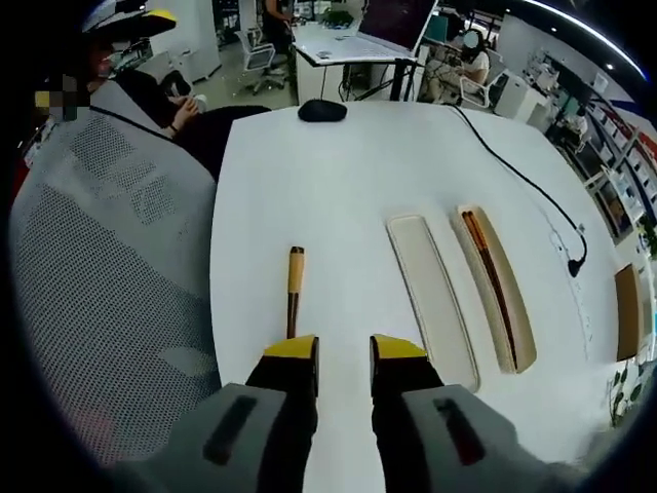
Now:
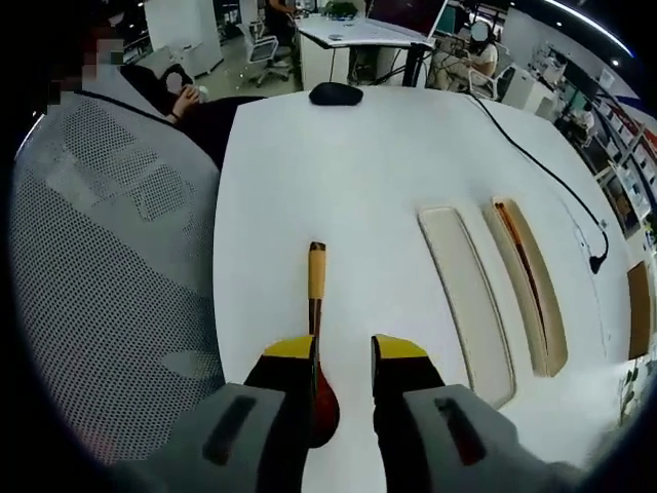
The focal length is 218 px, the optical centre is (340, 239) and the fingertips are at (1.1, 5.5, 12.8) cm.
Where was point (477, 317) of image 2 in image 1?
[439, 317]
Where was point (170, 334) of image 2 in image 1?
[168, 331]
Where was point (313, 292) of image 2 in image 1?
[292, 292]
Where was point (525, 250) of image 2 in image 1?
[491, 254]
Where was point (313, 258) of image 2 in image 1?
[293, 260]
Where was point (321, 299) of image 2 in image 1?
[298, 298]
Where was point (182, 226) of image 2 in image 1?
[178, 231]
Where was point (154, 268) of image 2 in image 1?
[152, 268]
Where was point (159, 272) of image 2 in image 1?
[157, 272]
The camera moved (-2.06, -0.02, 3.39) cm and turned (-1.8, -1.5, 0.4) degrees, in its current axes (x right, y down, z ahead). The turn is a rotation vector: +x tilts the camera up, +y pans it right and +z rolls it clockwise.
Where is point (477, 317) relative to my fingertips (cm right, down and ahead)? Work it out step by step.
In image 1: (439, 317)
Lens distortion: too large to triangulate
Estimated depth ≈ 17.3 cm
Right of the camera ≈ 13.5 cm
Down from the camera ≈ 7.7 cm
From the fingertips = (right, down, depth) − fingertips = (13.5, 7.7, 17.3) − (1.1, 5.5, 12.8) = (12.4, 2.2, 4.5) cm
Between the fingers? no
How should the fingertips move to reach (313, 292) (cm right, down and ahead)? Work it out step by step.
In image 1: (292, 292)
Lens distortion: too large to triangulate
Estimated depth ≈ 18.0 cm
Right of the camera = (x − centre x) × depth ÷ focal length = (313 − 340) × 18.0 ÷ 218 = -2.2 cm
Down from the camera = (y − centre y) × depth ÷ focal length = (292 − 239) × 18.0 ÷ 218 = 4.4 cm
From the fingertips = (right, down, depth) − fingertips = (-2.2, 4.4, 18.0) − (1.1, 5.5, 12.8) = (-3.3, -1.1, 5.2) cm
Between the fingers? no
